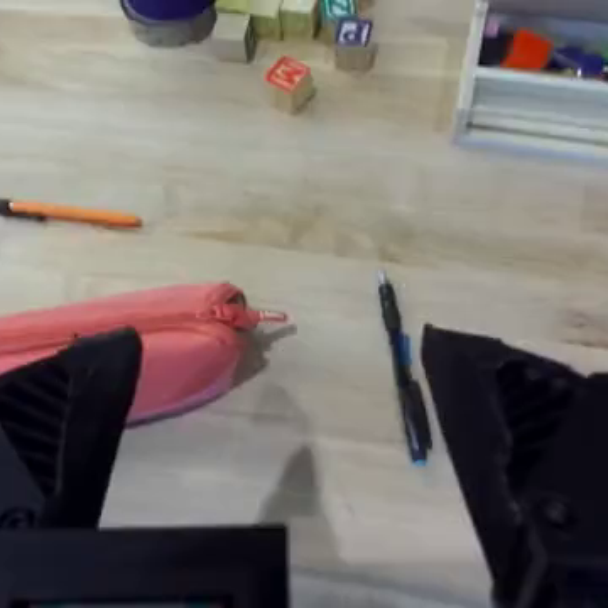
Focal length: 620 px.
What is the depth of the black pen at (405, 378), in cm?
44.6
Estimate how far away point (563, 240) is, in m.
0.46
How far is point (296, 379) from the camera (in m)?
0.45
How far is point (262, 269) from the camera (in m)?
0.48
